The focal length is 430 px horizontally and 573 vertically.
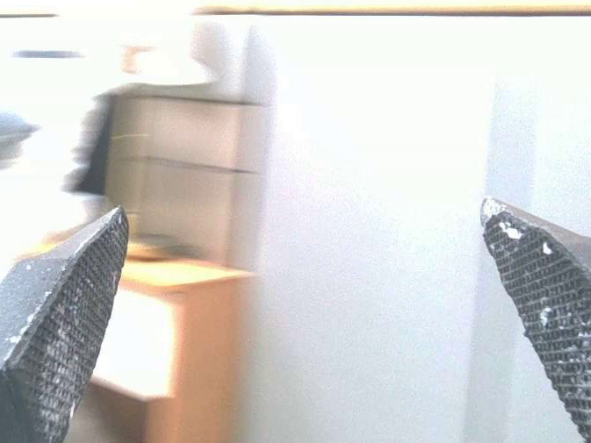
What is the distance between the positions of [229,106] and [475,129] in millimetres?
524

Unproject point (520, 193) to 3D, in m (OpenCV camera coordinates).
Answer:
(0.416, -0.040, 0.821)

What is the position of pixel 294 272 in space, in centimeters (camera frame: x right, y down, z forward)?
(-0.3, 8.2, 93.5)

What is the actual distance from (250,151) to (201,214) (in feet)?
0.535

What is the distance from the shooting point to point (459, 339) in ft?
2.760

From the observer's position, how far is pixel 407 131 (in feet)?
2.890

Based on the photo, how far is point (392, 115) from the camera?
2.917ft

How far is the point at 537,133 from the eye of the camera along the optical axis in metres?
0.818

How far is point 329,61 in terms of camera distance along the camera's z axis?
92.8 cm

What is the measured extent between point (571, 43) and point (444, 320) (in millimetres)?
448

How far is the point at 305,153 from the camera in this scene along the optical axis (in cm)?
93.6

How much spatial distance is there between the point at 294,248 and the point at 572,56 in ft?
1.939

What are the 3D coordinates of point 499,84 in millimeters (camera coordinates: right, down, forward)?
(388, -197, 838)

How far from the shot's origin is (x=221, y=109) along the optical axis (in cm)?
99.3

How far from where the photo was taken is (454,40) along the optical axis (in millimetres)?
863

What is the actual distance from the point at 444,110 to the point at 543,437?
482 millimetres

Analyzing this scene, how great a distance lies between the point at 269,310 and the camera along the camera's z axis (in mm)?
948

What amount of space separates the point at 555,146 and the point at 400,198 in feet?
0.926
